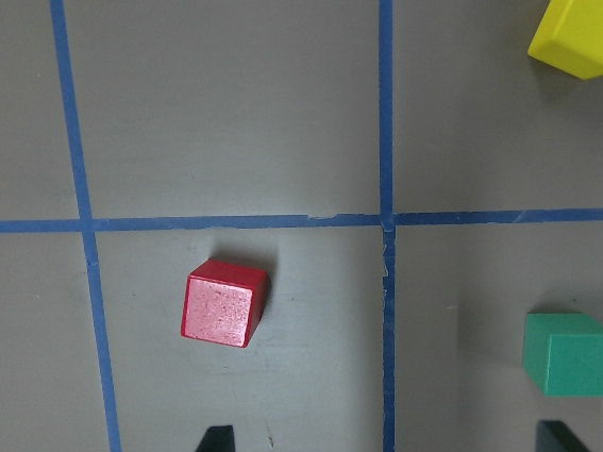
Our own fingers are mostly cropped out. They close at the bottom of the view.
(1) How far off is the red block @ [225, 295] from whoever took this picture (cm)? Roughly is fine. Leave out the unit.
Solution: 35
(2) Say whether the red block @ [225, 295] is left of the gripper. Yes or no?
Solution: Yes
